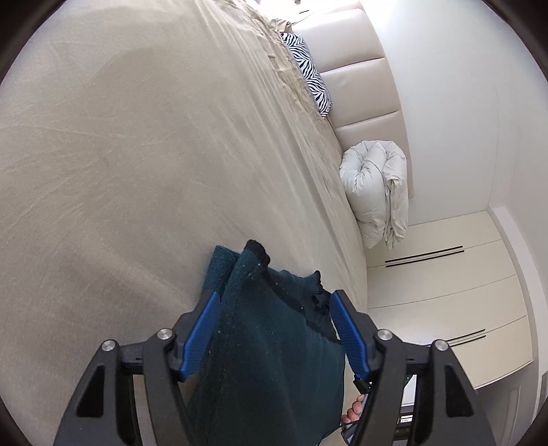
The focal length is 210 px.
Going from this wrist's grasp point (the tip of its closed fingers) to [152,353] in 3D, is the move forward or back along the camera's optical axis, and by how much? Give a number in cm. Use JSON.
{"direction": "back", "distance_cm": 7.4}

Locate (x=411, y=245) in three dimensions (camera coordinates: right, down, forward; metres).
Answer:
(1.556, 0.095, 2.003)

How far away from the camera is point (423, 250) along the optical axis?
1884 millimetres

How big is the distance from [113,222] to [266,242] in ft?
0.601

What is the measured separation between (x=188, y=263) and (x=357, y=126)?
1.631 meters

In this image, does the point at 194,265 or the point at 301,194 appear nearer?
the point at 194,265

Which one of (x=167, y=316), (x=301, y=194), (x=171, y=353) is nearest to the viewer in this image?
(x=171, y=353)

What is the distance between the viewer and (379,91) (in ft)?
3.706

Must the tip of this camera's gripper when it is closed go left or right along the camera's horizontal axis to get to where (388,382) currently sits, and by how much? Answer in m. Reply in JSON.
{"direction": "right", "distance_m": 0.036}

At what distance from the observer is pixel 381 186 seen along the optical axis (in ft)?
3.548

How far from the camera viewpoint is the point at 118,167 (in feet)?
0.328

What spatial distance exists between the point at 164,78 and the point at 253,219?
7.18 inches

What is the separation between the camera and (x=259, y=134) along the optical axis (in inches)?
11.33

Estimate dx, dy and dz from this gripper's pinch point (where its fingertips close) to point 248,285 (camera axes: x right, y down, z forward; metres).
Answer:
(-0.022, 0.008, 0.048)

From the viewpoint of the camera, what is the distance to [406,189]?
3.593ft

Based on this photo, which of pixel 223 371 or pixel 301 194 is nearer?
pixel 223 371

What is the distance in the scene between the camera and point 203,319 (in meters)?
0.083

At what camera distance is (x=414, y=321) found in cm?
151.5

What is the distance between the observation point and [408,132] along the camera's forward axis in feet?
4.452

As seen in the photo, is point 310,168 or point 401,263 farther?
point 401,263

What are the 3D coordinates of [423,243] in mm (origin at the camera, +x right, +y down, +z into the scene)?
(1680, 79, 1933)

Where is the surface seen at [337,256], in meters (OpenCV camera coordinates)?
(0.195, 0.060, 0.621)

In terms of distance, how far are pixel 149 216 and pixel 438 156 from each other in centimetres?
221.8

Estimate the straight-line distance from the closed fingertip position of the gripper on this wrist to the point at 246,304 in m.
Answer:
0.054

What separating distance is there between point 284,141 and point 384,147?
1203 millimetres

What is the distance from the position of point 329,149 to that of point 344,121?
0.521 meters

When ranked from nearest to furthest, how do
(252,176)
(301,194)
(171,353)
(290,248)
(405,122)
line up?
(171,353) < (252,176) < (290,248) < (301,194) < (405,122)
